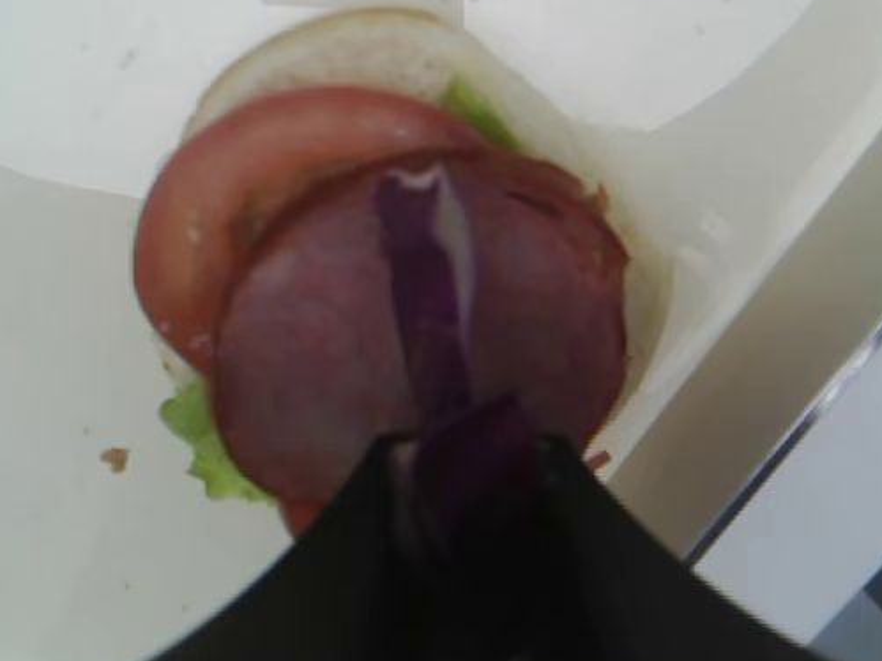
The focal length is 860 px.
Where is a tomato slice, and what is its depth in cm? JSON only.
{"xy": [220, 193], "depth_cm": 12.7}
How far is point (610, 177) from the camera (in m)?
0.158
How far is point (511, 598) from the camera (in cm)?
10.4
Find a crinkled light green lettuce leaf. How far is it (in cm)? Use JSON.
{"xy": [188, 417], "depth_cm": 15.3}
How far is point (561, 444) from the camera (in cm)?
11.3
